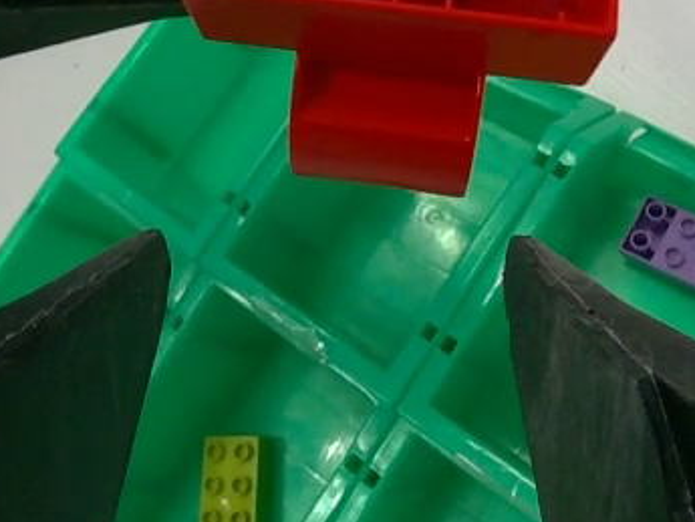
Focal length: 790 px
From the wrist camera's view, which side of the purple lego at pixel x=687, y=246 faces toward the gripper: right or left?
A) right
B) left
B) left

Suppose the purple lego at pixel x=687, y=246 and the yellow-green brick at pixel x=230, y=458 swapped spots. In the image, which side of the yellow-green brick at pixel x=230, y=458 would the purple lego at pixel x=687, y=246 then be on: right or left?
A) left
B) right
A) left

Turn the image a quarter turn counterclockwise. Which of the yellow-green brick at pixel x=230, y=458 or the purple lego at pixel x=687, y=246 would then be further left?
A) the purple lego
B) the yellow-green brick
A) the purple lego

